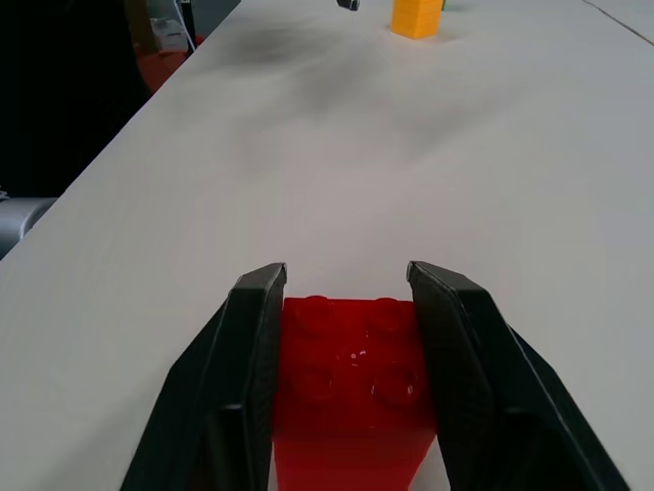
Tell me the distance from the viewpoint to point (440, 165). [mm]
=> 202
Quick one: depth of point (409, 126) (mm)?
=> 230
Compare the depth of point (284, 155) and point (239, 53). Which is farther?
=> point (239, 53)
